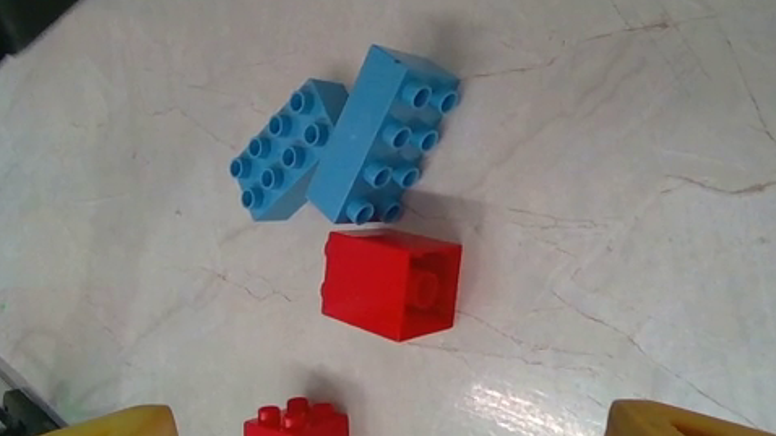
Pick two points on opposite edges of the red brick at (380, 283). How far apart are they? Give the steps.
True span ≈ 4.9 cm
Endpoints: (325, 277), (457, 293)
Apparent span = √((457 - 325)² + (293 - 277)²) = 133 px
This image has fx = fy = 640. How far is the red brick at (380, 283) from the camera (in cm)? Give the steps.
Distance = focal length · true span / apparent span = 640 · 4.9 / 133 = 23.6 cm
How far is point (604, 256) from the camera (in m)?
0.199
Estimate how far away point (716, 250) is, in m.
0.178
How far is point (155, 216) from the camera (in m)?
0.377
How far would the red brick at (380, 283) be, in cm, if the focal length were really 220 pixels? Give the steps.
Distance = focal length · true span / apparent span = 220 · 4.9 / 133 = 8.1 cm
